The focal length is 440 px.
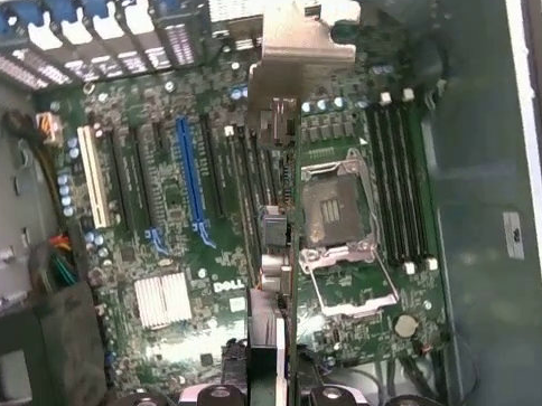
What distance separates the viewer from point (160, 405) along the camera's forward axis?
9.4 centimetres

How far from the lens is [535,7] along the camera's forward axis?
0.252m

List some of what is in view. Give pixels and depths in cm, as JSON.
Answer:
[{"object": "socket", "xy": [337, 213], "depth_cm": 39.4}]

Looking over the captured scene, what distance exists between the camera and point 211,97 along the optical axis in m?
0.385

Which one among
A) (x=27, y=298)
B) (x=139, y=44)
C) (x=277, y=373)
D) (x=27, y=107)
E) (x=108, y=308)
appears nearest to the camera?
(x=277, y=373)

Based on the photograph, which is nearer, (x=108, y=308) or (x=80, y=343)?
(x=80, y=343)

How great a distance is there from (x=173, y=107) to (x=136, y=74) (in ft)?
0.137

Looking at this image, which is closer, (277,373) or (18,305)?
(277,373)

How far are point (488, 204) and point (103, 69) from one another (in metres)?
0.307

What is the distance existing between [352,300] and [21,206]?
28.4 cm

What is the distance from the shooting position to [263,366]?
130 millimetres

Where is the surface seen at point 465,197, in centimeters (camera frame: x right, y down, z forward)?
(14.9, -0.4, 34.6)

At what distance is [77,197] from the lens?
1.226 feet

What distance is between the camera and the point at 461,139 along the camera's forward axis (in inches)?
13.31

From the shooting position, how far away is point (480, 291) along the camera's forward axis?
13.34 inches

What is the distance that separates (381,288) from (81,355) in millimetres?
257

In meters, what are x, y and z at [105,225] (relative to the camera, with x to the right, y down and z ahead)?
(-0.139, 0.019, 0.363)

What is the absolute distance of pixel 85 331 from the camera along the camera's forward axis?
1.070 ft
